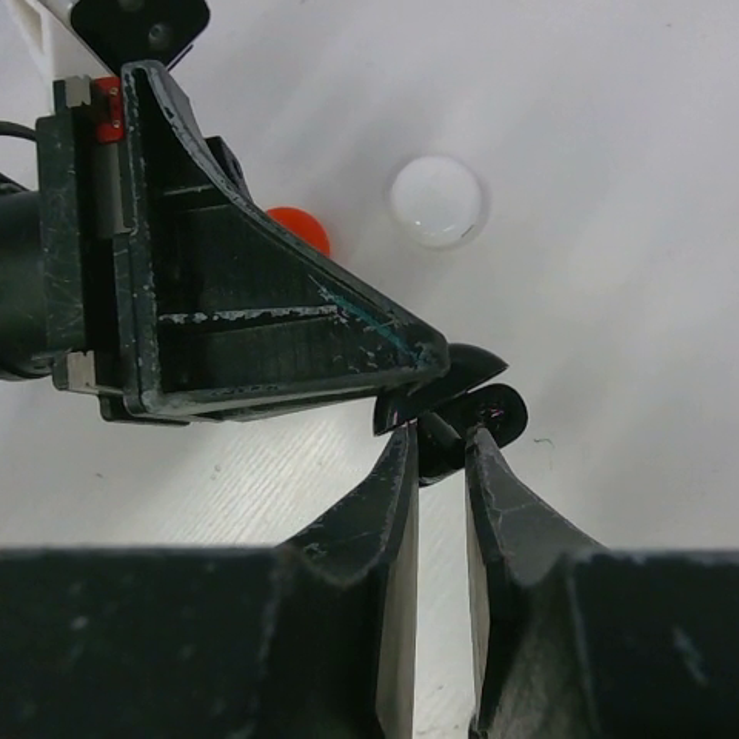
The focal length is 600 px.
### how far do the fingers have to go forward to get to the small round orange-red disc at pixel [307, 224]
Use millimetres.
186 mm

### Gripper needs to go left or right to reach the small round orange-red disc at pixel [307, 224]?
Left

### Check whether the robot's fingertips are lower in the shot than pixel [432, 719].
No

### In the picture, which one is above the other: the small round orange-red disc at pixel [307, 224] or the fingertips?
The small round orange-red disc at pixel [307, 224]

